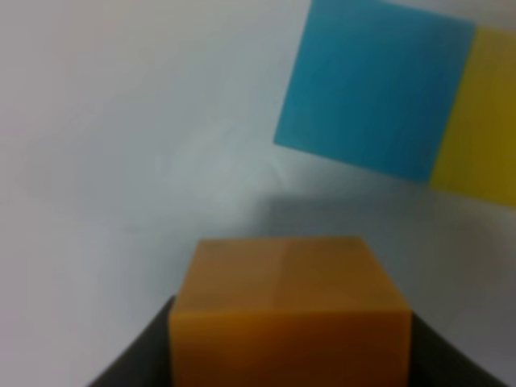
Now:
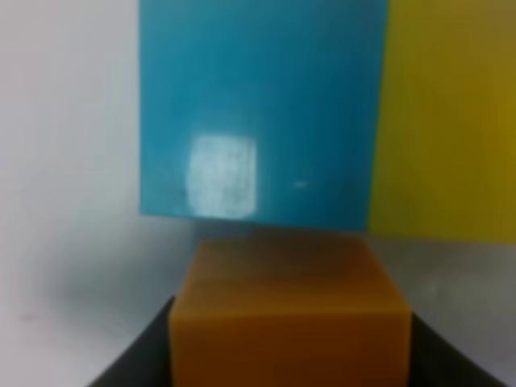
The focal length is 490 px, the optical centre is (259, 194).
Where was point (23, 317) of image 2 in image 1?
[131, 228]
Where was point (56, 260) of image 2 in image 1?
[167, 189]
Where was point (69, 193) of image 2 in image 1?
[191, 140]
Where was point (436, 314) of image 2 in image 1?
[455, 288]
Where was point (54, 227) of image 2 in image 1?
[173, 163]
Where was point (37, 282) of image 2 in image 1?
[149, 203]
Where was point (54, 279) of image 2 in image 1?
[162, 203]
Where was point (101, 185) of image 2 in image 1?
[217, 138]
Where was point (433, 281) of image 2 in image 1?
[457, 261]
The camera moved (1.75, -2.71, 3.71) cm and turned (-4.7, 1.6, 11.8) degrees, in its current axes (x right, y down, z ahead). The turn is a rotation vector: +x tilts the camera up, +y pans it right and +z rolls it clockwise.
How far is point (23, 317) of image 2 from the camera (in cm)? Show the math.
Same point in image 1: (131, 228)
Lens distortion: small
With the camera's turn undone = (131, 228) rotated by (4.7, -1.6, -11.8) degrees = (123, 215)
Disparity in y = 215 - 317 = -102 px
Pixels from centre = 215 - 194 = 21 px
Depth = (focal length * move down - pixels from centre * move ahead) / disparity = (490 * (-2.71) - 21 * 3.71) / (-102) = (-1327.9 - 77.91) / (-102) = -1405.81 / (-102) = 13.8 cm
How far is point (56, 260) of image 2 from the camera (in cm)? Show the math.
Same point in image 1: (167, 189)
Lens distortion: small
With the camera's turn undone = (167, 189) rotated by (4.7, -1.6, -11.8) degrees = (149, 169)
Disparity in x = 149 - 56 = 93 px
Pixels from centre = 149 - 259 = -110 px
Depth = (focal length * move right - pixels from centre * move ahead) / disparity = (490 * 1.75 - (-110) * 3.71) / 93 = (857.5 - (-408.1)) / 93 = 1265.6 / 93 = 13.6 cm
